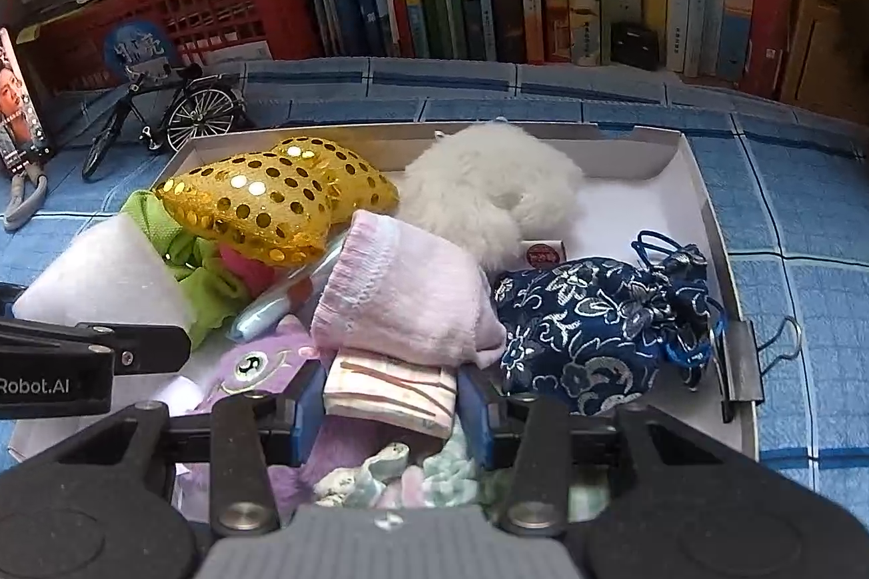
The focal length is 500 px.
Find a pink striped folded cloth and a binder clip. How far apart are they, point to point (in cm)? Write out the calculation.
Pink striped folded cloth: pixel (411, 298), depth: about 16.4 cm
Binder clip: pixel (742, 362), depth: about 14.0 cm
Offset in the image plane: about 11.9 cm
Depth offset = 16.4 - 14.0 = 2.4 cm
Distance = sqrt(offset in the image plane^2 + depth offset^2) = sqrt(11.9^2 + 2.4^2) = 12.1 cm
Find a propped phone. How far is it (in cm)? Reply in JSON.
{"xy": [10, 94], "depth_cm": 39.7}
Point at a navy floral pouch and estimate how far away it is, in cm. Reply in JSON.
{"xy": [584, 334], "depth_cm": 16.3}
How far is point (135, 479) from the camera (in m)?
0.061
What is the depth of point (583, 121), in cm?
30.0
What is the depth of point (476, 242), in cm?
20.4
